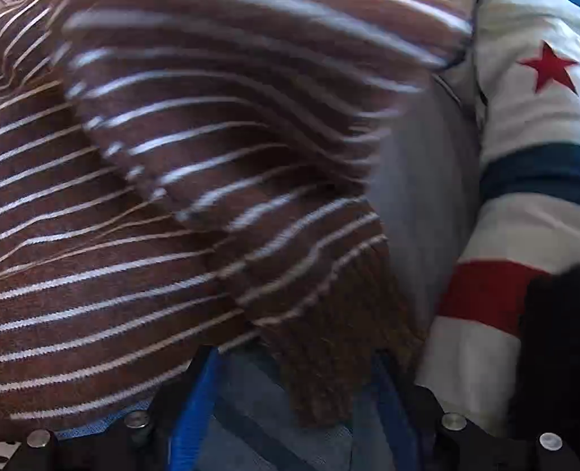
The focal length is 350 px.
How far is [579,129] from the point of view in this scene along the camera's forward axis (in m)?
0.13

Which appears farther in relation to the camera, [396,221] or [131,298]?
[396,221]

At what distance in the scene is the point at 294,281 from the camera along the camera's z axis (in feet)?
0.49

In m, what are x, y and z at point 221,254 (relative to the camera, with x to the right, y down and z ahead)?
(-0.029, 0.008, 0.144)

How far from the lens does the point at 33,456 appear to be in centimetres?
5.3

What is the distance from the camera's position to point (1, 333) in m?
0.10

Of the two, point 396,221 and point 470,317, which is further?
point 396,221

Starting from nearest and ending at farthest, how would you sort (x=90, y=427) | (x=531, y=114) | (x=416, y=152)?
(x=90, y=427), (x=531, y=114), (x=416, y=152)

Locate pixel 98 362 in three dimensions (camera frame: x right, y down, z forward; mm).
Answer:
(-77, 49, 118)

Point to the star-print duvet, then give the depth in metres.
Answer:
(567, 139), 0.138 metres

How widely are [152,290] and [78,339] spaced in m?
0.04

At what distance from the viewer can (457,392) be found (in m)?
0.13

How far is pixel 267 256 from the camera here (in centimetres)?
14.5

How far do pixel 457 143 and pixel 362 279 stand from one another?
0.475ft

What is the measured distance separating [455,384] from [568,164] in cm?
12.3

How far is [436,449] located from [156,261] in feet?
0.40

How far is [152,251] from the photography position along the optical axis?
138 mm

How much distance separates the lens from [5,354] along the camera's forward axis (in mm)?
102
